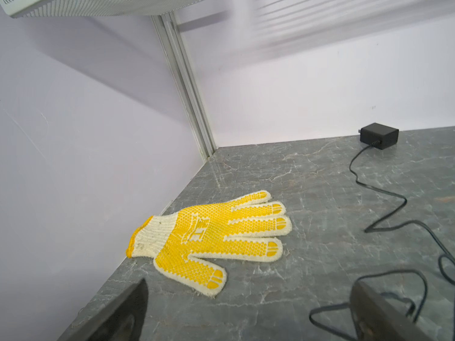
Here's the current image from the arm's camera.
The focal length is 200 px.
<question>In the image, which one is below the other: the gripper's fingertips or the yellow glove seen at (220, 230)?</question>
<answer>the gripper's fingertips</answer>
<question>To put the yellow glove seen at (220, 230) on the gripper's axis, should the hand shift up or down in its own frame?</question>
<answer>down</answer>
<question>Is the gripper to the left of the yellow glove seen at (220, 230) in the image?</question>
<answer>no</answer>
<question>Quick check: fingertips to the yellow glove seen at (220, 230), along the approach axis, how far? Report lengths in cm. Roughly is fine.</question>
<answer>17 centimetres</answer>
